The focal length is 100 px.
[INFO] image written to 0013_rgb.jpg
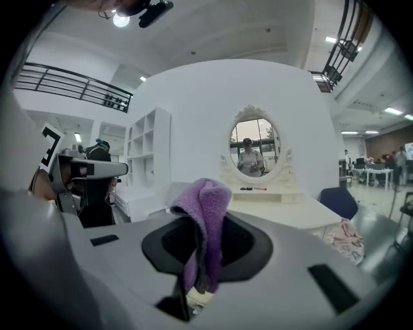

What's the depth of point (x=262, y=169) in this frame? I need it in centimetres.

Roughly 77.8cm

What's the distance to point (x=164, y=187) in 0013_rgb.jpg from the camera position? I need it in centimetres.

Roughly 117.9cm

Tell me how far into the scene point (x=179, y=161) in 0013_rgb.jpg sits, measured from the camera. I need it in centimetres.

Roughly 120.2cm

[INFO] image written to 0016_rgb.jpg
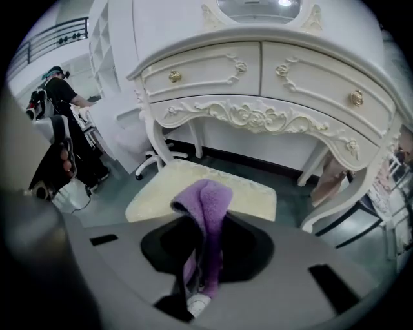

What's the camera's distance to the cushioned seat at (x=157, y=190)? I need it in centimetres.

Roughly 23.2cm

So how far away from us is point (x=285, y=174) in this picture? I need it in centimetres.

Roughly 68.2cm

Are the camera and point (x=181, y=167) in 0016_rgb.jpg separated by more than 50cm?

No

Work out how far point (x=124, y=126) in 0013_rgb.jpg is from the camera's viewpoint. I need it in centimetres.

Roughly 218.9cm

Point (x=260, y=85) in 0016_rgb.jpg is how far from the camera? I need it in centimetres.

Roughly 15.9cm

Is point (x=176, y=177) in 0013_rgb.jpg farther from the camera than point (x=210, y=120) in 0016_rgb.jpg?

Yes

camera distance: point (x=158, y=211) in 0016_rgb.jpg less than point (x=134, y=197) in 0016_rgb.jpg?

Yes

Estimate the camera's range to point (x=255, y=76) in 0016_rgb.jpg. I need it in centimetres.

Roughly 15.0cm

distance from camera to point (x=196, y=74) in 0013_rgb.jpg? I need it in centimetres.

Roughly 115.3cm

